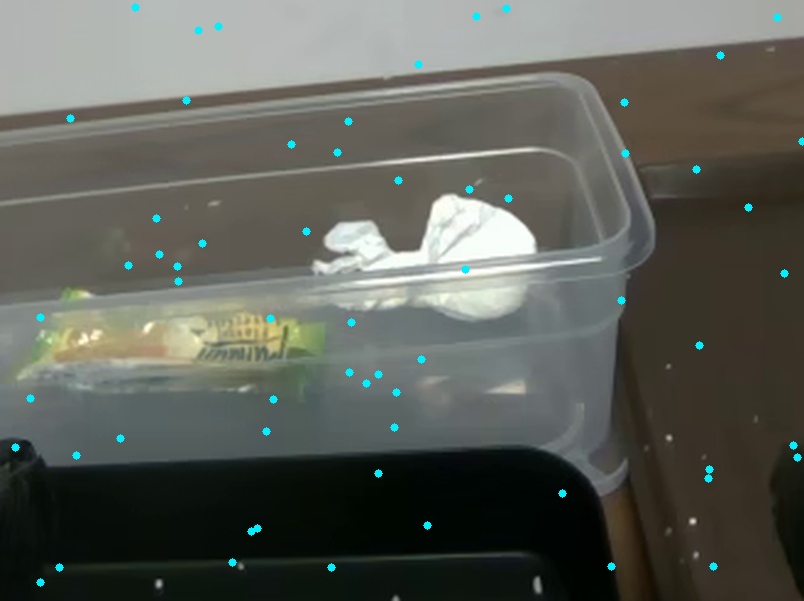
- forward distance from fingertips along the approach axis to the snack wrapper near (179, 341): 126 millimeters
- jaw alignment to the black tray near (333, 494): 25 millimeters left / 131 millimeters down
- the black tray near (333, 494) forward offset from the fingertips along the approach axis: 122 millimeters
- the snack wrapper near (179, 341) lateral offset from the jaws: 69 millimeters left
